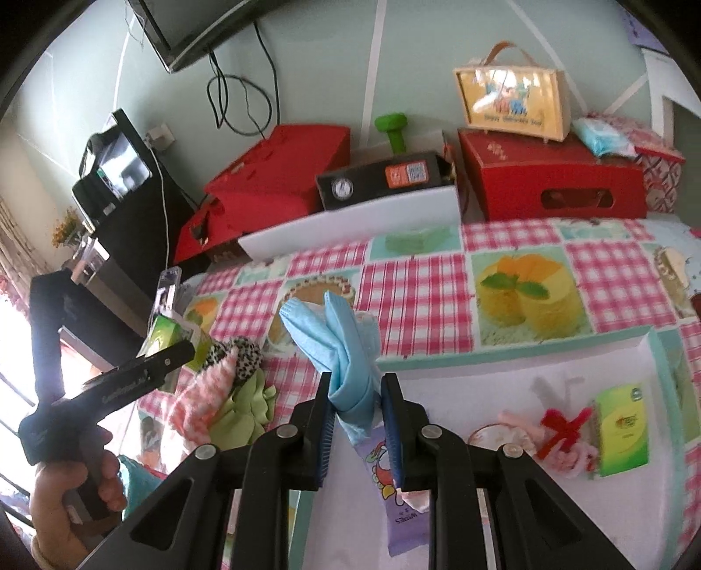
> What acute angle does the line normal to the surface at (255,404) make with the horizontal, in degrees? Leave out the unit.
86
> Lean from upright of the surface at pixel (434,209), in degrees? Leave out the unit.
14
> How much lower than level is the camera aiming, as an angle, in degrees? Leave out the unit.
42
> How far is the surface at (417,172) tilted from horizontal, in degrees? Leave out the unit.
65
